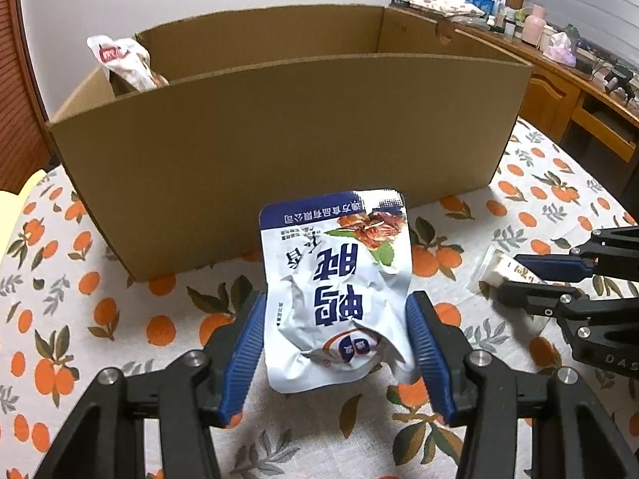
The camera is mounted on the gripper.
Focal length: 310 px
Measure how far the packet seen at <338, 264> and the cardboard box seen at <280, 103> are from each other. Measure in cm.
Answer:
approximately 7.6 cm
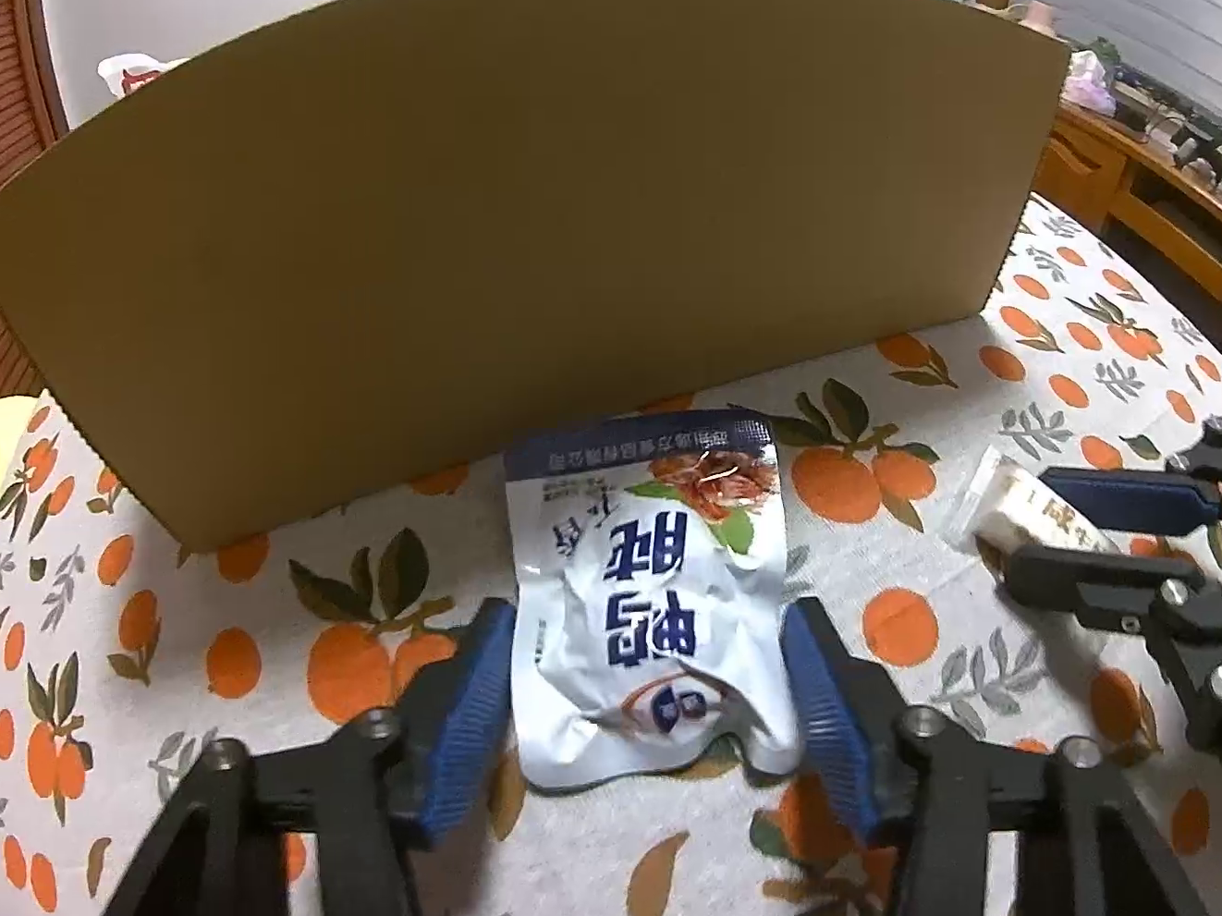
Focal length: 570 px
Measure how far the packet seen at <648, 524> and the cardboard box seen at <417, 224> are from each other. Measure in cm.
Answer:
approximately 7.9 cm
